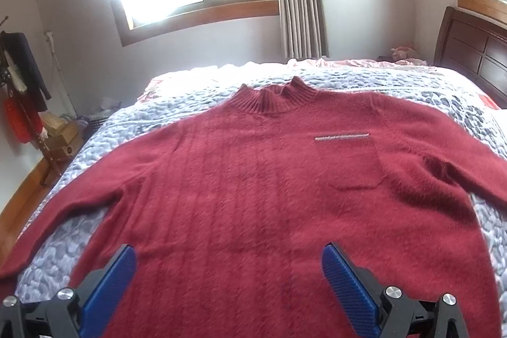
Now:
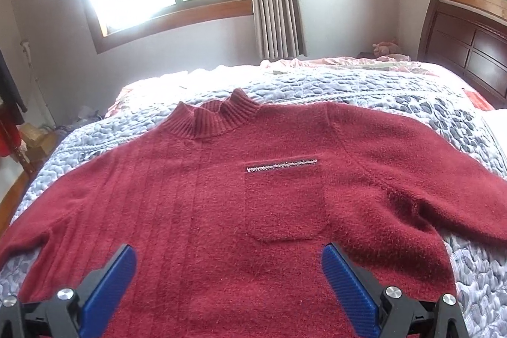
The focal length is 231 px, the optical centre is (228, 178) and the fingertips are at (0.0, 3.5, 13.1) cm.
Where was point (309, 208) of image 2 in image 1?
[369, 166]
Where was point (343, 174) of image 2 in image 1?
[389, 144]
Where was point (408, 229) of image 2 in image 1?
[441, 182]
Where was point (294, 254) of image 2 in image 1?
[365, 197]
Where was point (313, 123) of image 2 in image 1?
[362, 107]
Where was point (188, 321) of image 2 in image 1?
[292, 251]
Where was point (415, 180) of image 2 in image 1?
[441, 152]
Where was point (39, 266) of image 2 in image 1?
[112, 221]
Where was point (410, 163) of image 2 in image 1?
[436, 140]
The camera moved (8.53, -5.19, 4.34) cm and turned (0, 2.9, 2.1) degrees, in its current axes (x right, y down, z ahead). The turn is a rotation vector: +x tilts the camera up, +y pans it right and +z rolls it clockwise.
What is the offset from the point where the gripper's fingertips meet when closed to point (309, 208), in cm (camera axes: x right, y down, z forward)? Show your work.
Same point in image 1: (369, 166)
Lens distortion: too large to triangulate
Estimated depth ≈ 22.2 cm
Right of the camera ≈ 8.2 cm
Down from the camera ≈ 3.0 cm
From the fingertips = (right, down, depth) - fingertips = (8.2, 3.0, 22.2) - (0.0, 3.5, 13.1) = (8.2, -0.5, 9.1) cm
Is that point where the fingertips would close? no
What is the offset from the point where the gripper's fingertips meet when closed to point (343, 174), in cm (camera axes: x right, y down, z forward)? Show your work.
Same point in image 1: (389, 144)
Lens distortion: too large to triangulate
Estimated depth ≈ 23.3 cm
Right of the camera ≈ 12.7 cm
Down from the camera ≈ -0.5 cm
From the fingertips = (right, down, depth) - fingertips = (12.7, -0.5, 23.3) - (0.0, 3.5, 13.1) = (12.7, -4.0, 10.2) cm
Is that point where the fingertips would close? no
